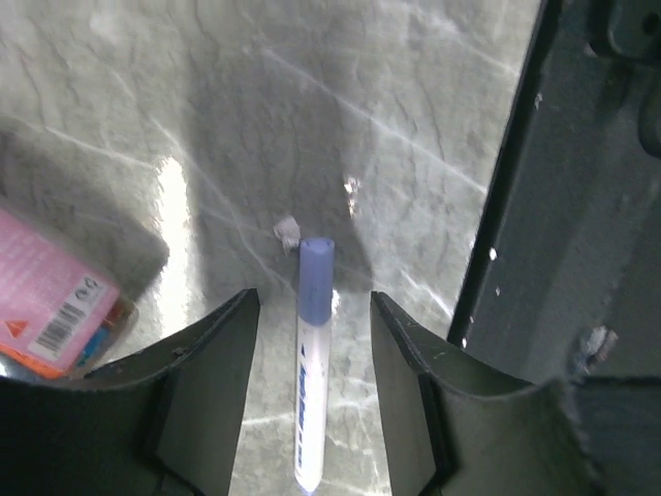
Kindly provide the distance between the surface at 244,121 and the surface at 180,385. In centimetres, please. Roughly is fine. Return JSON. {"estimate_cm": 9}
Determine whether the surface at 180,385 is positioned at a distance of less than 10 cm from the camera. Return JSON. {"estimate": true}
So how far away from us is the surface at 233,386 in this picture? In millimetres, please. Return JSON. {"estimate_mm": 114}
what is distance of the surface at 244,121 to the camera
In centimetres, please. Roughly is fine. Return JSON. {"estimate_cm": 13}
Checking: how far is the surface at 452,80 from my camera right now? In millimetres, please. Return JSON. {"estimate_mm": 134}
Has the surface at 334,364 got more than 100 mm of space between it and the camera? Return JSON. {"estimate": true}
